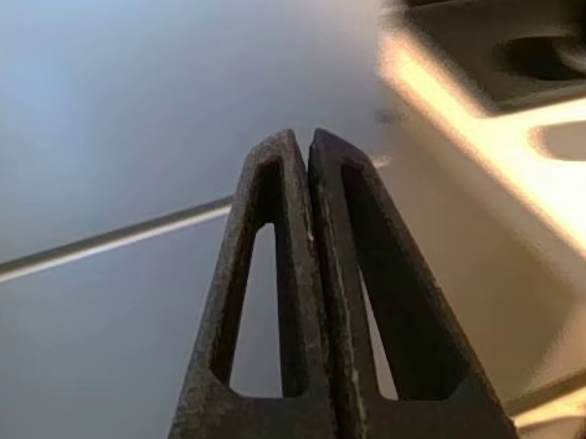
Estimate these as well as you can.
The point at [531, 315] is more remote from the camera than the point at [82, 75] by 69 centimetres.
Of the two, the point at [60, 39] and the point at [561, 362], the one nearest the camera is the point at [60, 39].
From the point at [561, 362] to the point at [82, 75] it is 112 centimetres.
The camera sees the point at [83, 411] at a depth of 87 centimetres.
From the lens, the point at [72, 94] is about 64 centimetres away.
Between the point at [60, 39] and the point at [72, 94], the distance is 5 centimetres.
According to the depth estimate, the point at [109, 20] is 62 centimetres from the camera.
